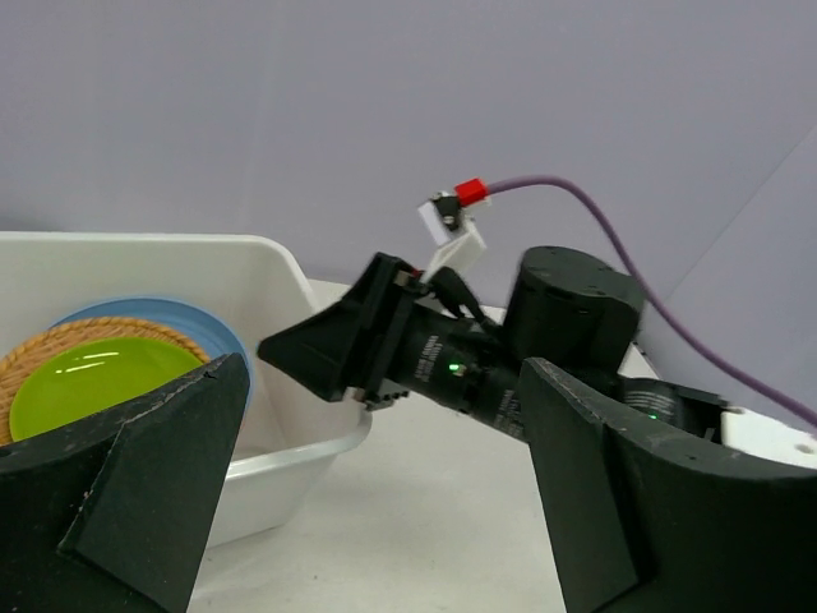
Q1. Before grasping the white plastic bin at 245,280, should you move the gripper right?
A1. No.

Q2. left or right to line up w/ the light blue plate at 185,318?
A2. left

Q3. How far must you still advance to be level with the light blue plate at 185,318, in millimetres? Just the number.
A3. 230

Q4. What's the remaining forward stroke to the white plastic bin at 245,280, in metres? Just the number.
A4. 0.291

